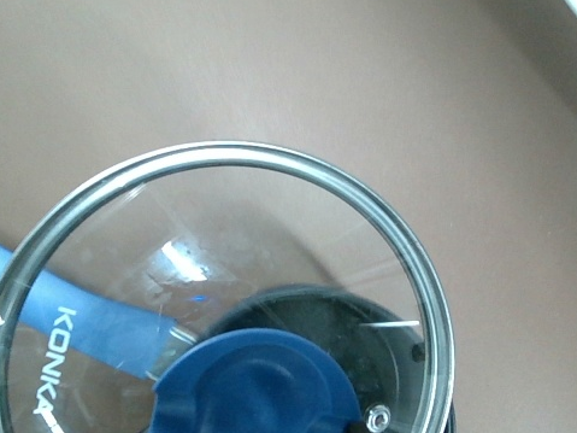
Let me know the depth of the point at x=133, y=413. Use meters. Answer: 0.253m.
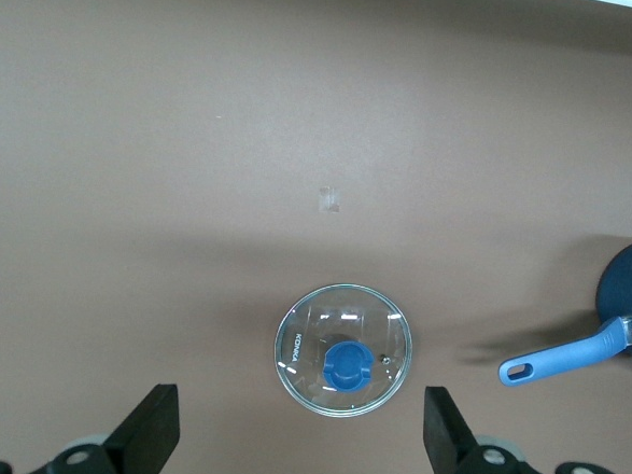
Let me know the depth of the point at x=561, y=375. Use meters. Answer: 0.532m.
